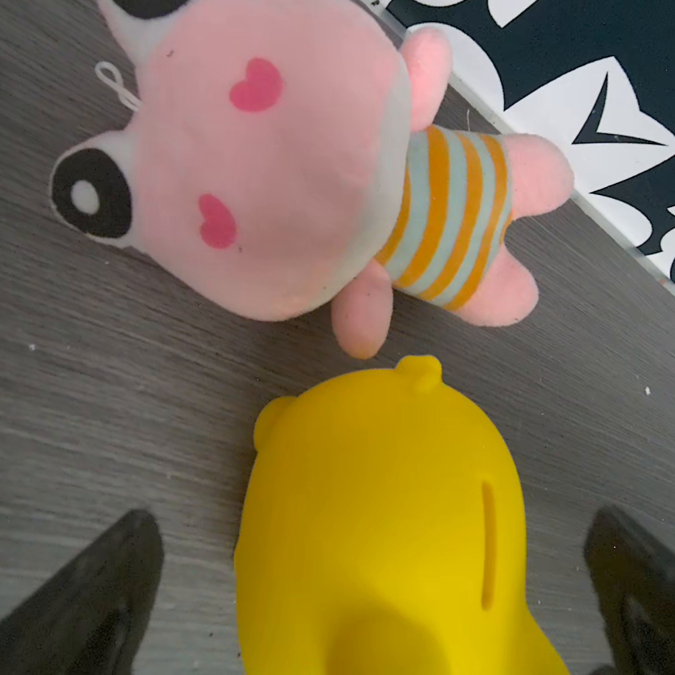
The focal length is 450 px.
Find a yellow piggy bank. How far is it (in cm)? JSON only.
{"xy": [378, 557], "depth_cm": 11.3}
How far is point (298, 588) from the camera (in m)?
0.12
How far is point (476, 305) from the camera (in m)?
0.23
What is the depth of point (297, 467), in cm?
12.8
